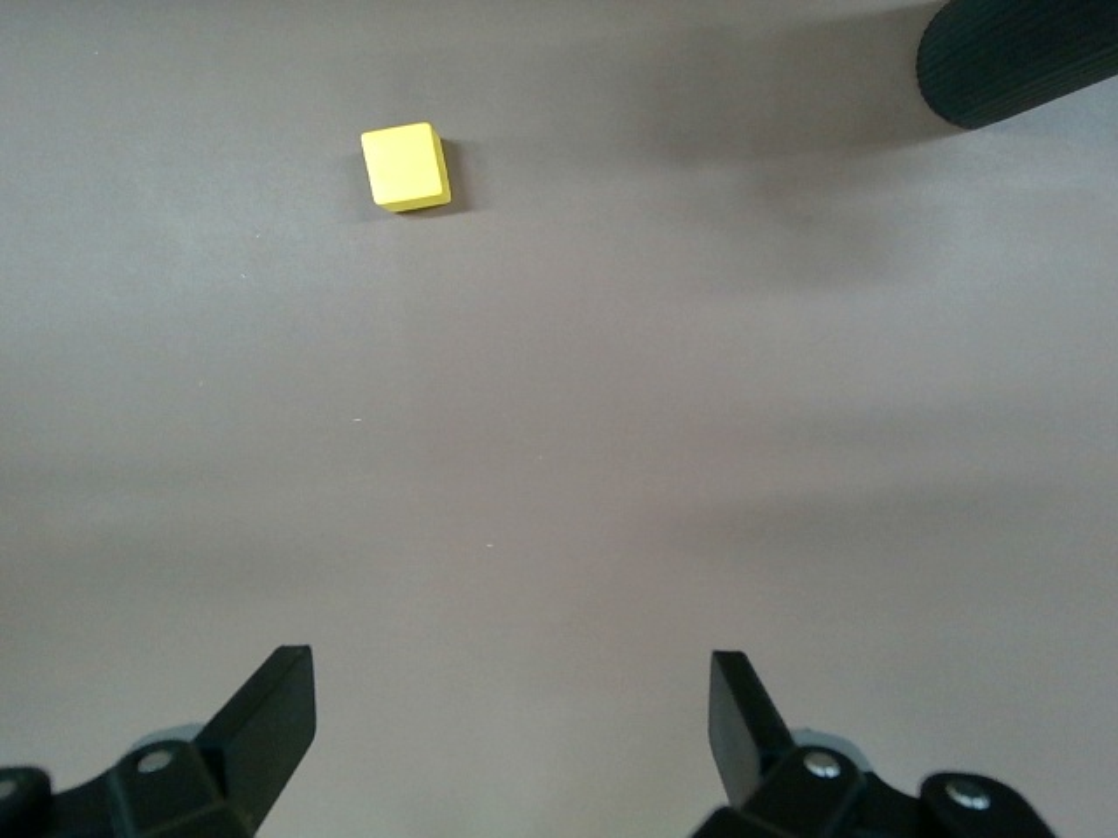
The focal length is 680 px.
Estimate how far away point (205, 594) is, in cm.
59.1
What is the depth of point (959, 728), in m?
0.610
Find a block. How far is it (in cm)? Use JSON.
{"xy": [404, 170], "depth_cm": 47.2}
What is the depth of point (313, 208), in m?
0.527
